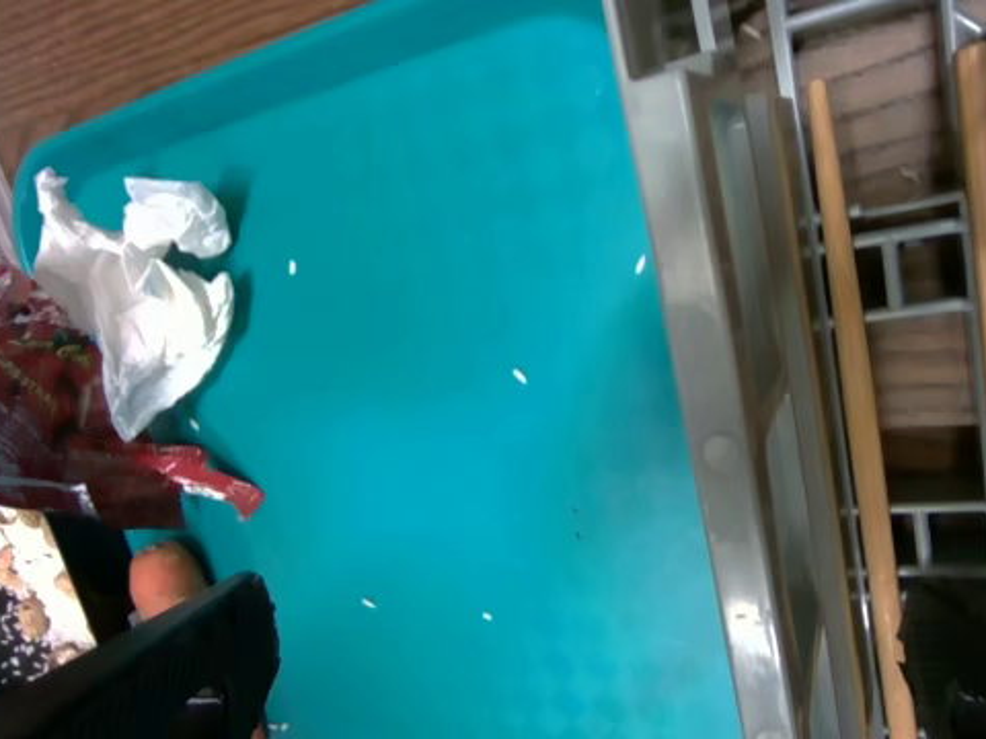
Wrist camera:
Prompt: Is the claw currently positioned right of the white tissue located at column 146, row 306?
Response: Yes.

Prompt: Looking through the camera, how would the teal tray located at column 405, row 150 have to move, left/right, up/down and forward/back, to end up at the red wrapper located at column 23, row 403?
Response: 14.4cm to the left; 8.4cm down; 2.0cm forward.

Prompt: If the white tissue located at column 146, row 306 is your reference, is the teal tray located at column 405, row 150 up or down in this image?
Response: Up.

